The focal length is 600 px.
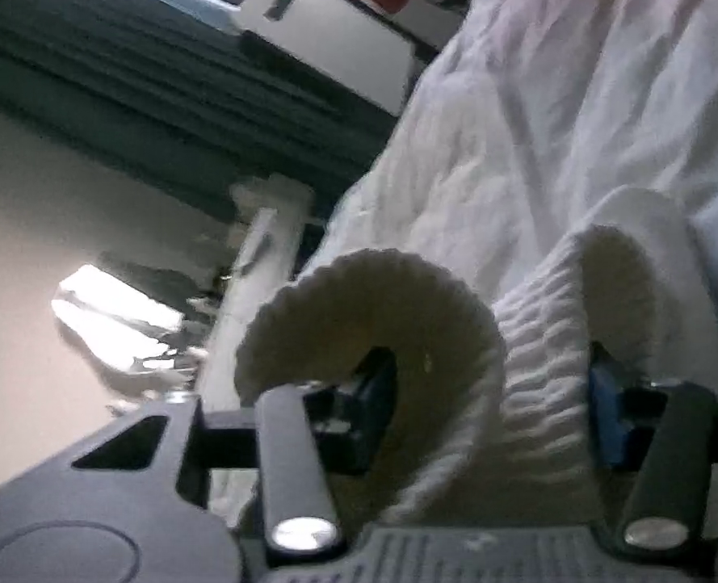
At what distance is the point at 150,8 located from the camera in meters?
1.71

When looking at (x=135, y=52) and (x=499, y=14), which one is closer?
(x=499, y=14)

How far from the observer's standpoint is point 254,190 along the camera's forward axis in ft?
6.37

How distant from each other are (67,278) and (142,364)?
49.1 cm

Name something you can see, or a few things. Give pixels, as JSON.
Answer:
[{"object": "ribbed waistband", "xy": [537, 371]}]

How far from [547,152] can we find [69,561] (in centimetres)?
30.7

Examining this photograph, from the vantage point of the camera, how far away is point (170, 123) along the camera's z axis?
2.03 meters

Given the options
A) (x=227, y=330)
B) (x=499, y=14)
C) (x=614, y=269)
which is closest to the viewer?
(x=614, y=269)

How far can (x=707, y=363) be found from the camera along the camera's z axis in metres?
0.13

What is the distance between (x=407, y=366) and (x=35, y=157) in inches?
105.11

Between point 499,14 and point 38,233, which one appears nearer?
point 499,14

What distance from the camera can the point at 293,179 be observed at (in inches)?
78.74

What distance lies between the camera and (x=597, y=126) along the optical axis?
0.26 m

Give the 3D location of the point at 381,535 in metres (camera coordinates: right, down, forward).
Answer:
(0.001, 0.026, 0.061)

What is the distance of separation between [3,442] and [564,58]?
2.02 meters

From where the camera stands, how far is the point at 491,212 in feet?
1.22

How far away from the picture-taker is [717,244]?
0.16 metres

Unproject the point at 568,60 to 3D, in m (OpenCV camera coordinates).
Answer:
(0.114, -0.129, 0.304)
